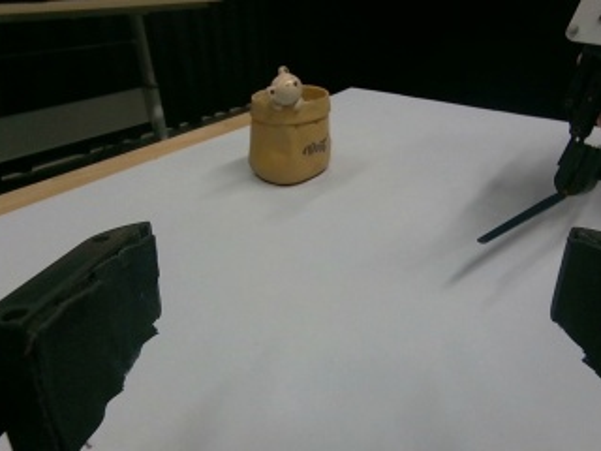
Q1. Which is farther away in this picture, the point at (85, 111) or the stick at (521, 218)? Answer in JSON.
A1. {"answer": "point at (85, 111)"}

Q2. depth of the point at (136, 46)
I need it in centimeters. No need to be exact. Answer in JSON.
A2. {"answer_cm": 170}

Q3. How distant is the stick at (521, 218) from the point at (85, 111)? I need it in centimeters. No need to be exact. Answer in JSON.
A3. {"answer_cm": 176}

Q4. how far is the point at (359, 190) from the point at (136, 46) in real life
I need it in centimeters. No need to be exact. Answer in JSON.
A4. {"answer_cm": 166}

Q5. Report the depth value at the point at (359, 190). I need it in centimeters. No need to be exact. Answer in JSON.
A5. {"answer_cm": 39}

Q6. Compare the point at (239, 427) with the point at (543, 141): which one is closer to the camera? Answer in JSON.
A6. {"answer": "point at (239, 427)"}

Q7. Find which of the point at (427, 190) and the point at (70, 170) lies farther from the camera. Answer in JSON.
A7. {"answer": "point at (70, 170)"}

